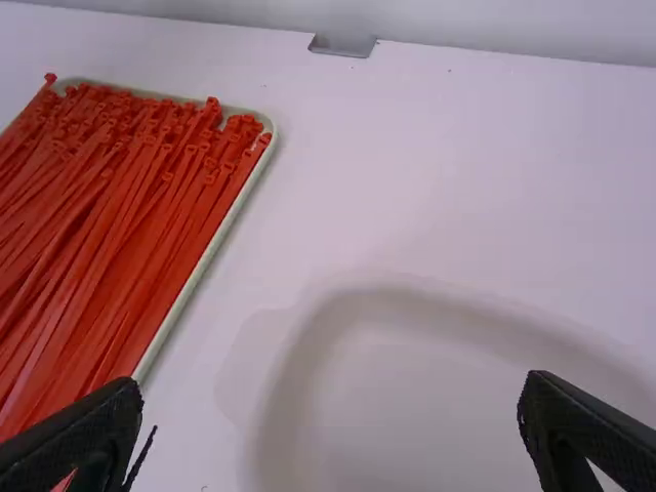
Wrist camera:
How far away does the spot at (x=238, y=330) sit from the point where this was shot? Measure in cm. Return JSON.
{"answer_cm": 26.0}
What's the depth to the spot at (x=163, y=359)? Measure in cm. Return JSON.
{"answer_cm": 25.6}
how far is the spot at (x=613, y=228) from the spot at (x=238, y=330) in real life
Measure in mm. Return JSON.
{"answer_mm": 256}
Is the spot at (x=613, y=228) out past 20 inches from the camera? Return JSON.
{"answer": false}
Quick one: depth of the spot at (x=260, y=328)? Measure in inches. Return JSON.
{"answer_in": 10.2}
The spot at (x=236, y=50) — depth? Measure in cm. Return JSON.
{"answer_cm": 41.6}
